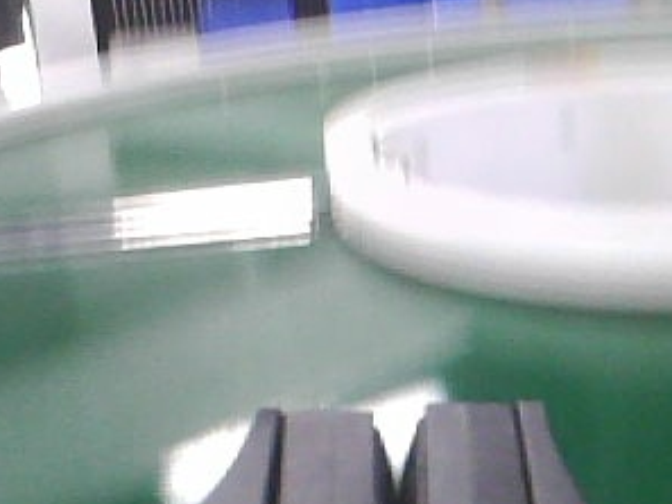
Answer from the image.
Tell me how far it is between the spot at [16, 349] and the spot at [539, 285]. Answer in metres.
About 0.330 meters.
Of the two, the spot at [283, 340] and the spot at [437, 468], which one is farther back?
The spot at [283, 340].
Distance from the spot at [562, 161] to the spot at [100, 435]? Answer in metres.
About 0.792 meters.
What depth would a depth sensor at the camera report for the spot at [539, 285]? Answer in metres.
About 0.709 meters.
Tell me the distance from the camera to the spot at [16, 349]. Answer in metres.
About 0.713 meters.
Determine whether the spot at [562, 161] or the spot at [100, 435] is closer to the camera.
The spot at [100, 435].
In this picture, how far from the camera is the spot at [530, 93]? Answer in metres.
About 1.230 meters.
